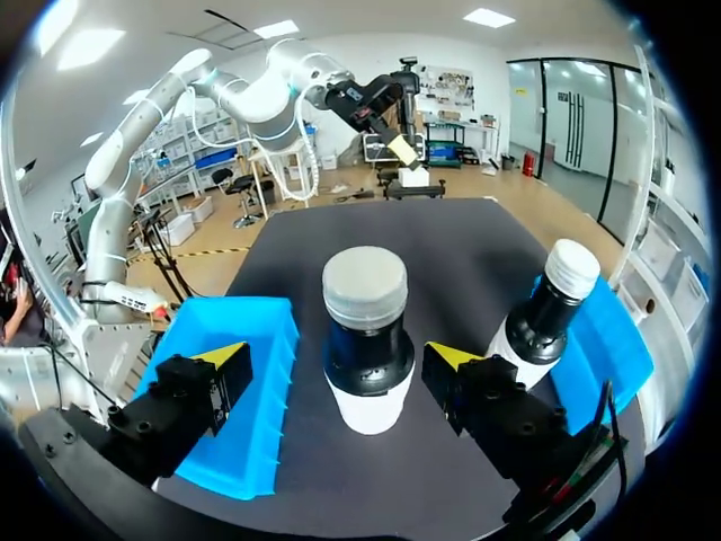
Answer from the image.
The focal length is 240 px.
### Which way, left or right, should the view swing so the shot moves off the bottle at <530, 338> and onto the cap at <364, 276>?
left

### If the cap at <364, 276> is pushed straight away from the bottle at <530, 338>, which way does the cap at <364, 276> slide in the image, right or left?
left

